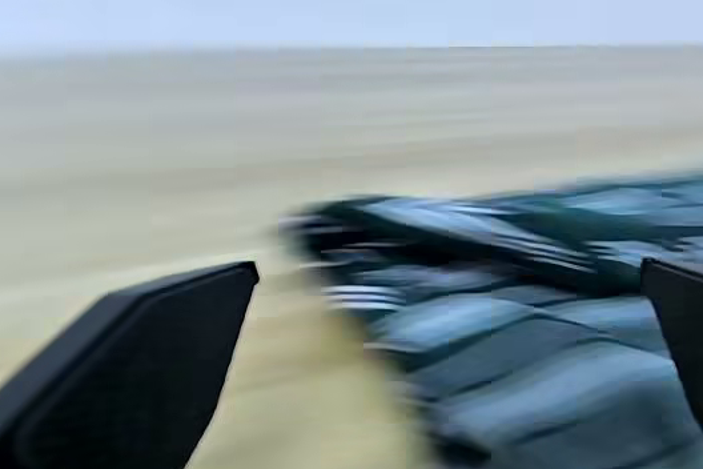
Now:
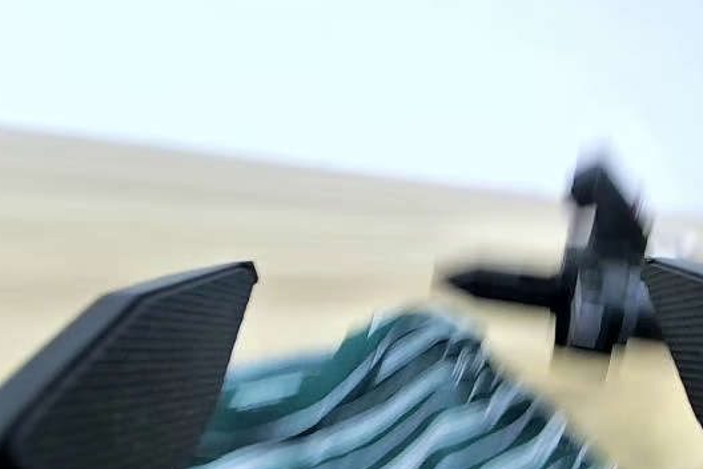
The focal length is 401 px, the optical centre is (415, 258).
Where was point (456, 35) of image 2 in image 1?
out of view
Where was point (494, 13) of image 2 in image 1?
out of view
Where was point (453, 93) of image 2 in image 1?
out of view
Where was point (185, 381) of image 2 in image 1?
on the gripper
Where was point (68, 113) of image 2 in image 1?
[239, 17]
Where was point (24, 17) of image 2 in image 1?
out of view
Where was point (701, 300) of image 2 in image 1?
on the gripper
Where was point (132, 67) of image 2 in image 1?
out of view
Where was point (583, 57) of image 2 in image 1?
out of view
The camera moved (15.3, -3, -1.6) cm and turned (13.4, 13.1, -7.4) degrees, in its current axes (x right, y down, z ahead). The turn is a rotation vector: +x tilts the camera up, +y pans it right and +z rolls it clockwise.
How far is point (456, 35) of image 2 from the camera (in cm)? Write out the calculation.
Match in image 1: out of view, so can't triangulate
Depth ≈ 69.4 cm
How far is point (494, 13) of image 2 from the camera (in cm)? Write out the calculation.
Match in image 1: out of view, so can't triangulate
Depth ≈ 69.9 cm
